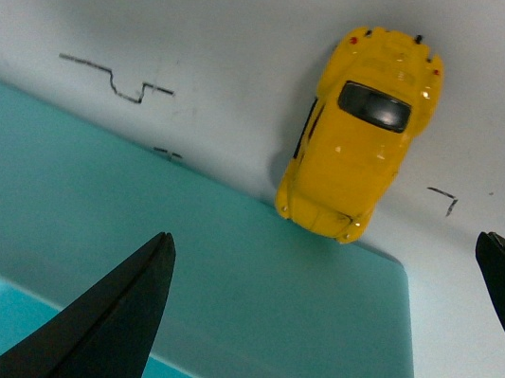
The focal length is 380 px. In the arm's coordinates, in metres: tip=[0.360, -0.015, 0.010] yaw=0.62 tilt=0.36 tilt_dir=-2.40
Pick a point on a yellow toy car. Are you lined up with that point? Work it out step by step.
Yellow toy car: pixel (362, 136)
Where the gripper would land: (356, 146)
Error right in the image ≈ 0.002 m
Error up in the image ≈ 0.002 m
Image right, in the arm's axes = (cos(yaw), sin(yaw)) = (cos(0.62), sin(0.62)) = (0.814, 0.581)
Image up, in the arm's axes = (-sin(yaw), cos(yaw)) = (-0.581, 0.814)
Move = error right × image right + error up × image up = 0.002 × (0.814, 0.581) + 0.002 × (-0.581, 0.814) = (0.000, 0.003) m
Goal = tip + move = (0.360, -0.015) + (0.000, 0.003) = (0.360, -0.012) m
Distance to move = √(0.000² + 0.003²) = 0.003 m
Lined up (within 0.02 m)? 0.003 < 0.02, so yes
